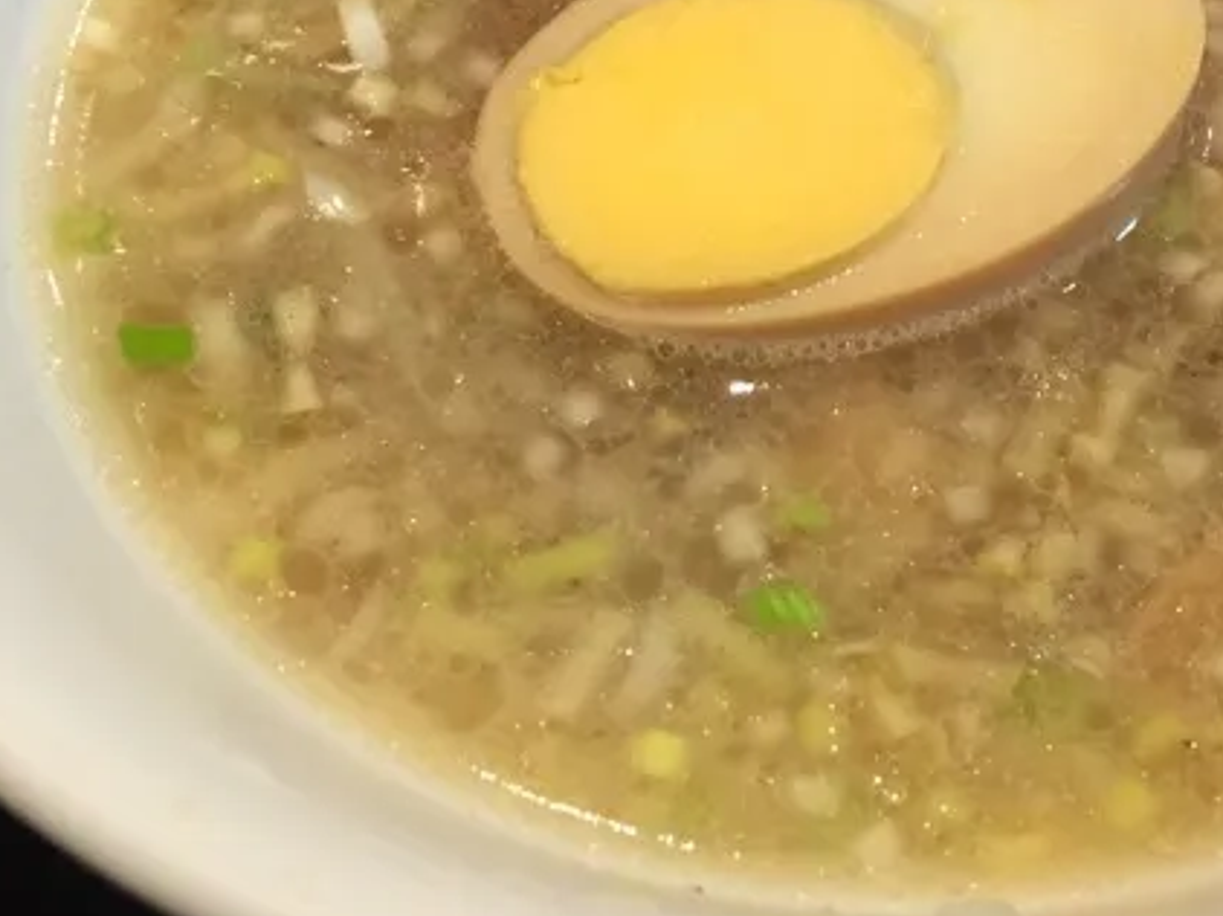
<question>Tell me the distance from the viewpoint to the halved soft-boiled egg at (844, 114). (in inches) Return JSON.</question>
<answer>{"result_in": 10.1}</answer>
